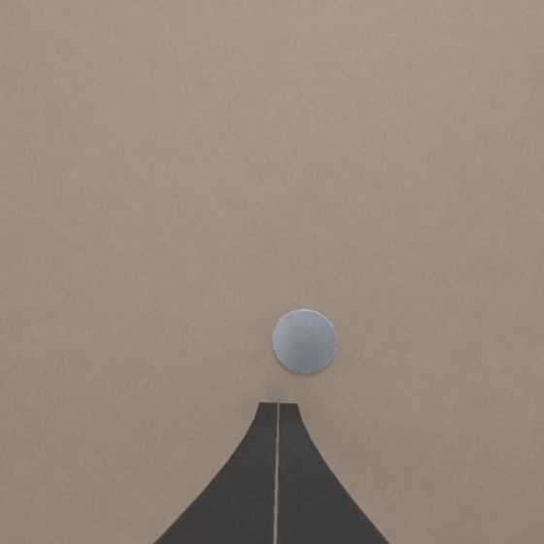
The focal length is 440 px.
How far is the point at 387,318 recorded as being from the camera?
0.485 ft

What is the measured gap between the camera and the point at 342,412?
153 mm

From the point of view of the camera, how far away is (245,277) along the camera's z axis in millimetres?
153

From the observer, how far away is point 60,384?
16.6 cm

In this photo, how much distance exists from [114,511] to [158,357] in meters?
0.064

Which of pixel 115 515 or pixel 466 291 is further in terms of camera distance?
pixel 115 515

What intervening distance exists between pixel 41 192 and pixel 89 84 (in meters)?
0.043

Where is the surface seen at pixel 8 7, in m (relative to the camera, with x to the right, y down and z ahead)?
(-0.094, -0.094, 0.156)

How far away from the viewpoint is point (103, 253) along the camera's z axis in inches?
6.27

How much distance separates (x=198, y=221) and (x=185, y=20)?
67 mm

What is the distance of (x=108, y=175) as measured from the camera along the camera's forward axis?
0.157 meters

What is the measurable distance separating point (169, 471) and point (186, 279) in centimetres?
7.2

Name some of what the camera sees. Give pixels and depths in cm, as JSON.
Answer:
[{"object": "coin", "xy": [304, 340], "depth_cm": 15.0}]

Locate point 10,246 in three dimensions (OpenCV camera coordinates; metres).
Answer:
(-0.098, -0.010, 0.164)

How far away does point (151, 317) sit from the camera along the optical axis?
159 millimetres

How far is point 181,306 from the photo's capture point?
6.19 inches
